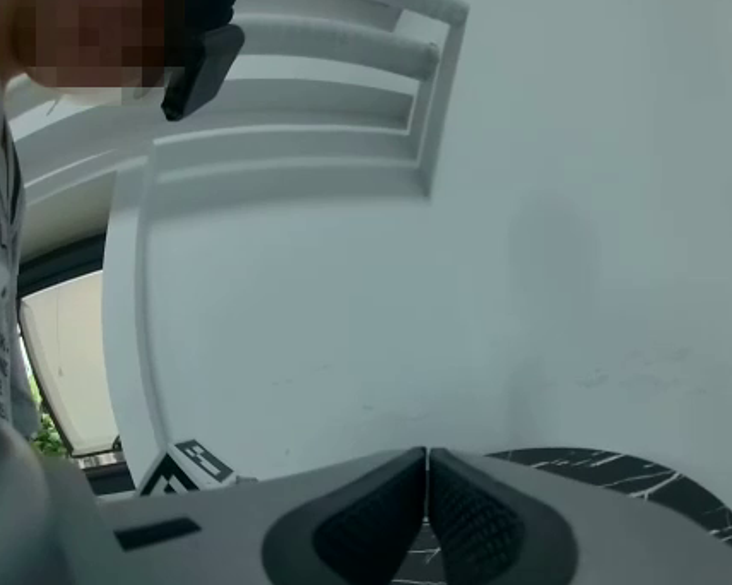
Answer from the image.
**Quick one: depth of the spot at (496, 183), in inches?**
24.4 inches

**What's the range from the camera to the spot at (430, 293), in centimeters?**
84.5 centimeters

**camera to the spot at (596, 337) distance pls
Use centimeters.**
39.0 centimeters

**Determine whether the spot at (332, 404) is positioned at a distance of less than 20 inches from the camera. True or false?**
false

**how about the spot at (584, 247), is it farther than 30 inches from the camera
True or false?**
false

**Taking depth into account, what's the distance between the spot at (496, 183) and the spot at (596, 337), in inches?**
18.6 inches

